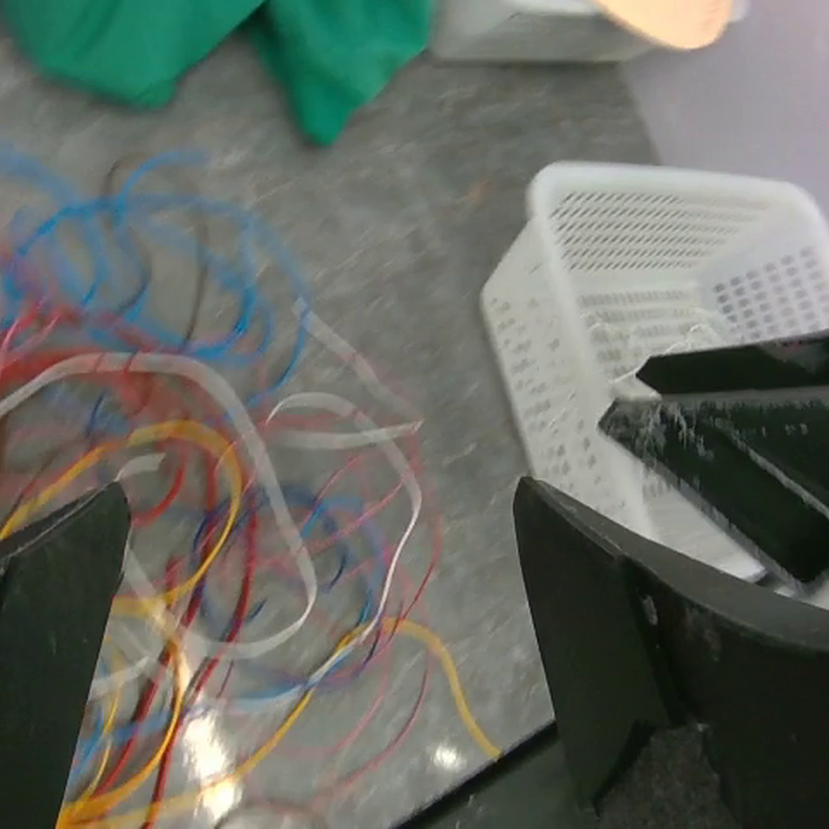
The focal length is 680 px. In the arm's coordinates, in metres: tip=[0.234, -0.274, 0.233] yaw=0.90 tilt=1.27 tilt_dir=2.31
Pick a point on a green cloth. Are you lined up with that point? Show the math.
Green cloth: pixel (335, 52)
Where the gripper would land, going straight down: (125, 592)
Error right in the image ≈ 0.082 m
Error up in the image ≈ 0.322 m
Image right, in the arm's axes = (cos(yaw), sin(yaw)) = (cos(0.90), sin(0.90)) = (0.622, 0.783)
Image up, in the arm's axes = (-sin(yaw), cos(yaw)) = (-0.783, 0.622)
Move = error right · image right + error up · image up = 0.082 · (0.622, 0.783) + 0.322 · (-0.783, 0.622) = (-0.201, 0.264) m
Goal = tip + move = (0.234, -0.274) + (-0.201, 0.264) = (0.033, -0.010) m
Length of the move = √((-0.201)² + 0.264²) = 0.332 m
Lined up (within 0.02 m)? 0.332 ≥ 0.02, so no
